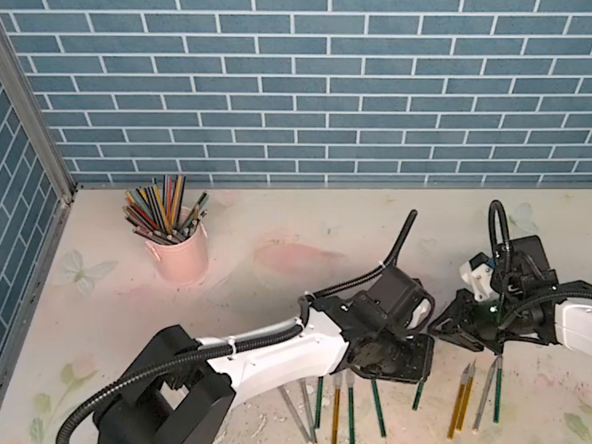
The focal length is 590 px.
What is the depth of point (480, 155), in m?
1.218
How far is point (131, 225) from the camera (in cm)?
96.2
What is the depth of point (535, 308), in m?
0.700
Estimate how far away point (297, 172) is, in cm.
125.2
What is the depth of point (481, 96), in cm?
110.9
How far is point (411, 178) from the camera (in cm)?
126.1
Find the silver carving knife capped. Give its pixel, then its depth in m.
(485, 400), 0.933 m
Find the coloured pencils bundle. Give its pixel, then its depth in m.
(154, 211), 1.003 m
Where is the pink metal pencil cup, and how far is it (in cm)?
(187, 262), 103.4 cm
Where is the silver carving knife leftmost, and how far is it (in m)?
(302, 409), 0.924 m
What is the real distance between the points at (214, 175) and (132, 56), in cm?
30.8
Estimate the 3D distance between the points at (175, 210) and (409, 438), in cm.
54.8
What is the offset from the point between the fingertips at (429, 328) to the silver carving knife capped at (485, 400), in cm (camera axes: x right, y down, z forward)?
8.9, 11.6, 0.1
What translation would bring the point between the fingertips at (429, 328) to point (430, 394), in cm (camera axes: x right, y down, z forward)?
0.4, 10.9, 1.4
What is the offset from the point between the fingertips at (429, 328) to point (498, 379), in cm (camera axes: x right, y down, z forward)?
11.7, 8.9, 2.7
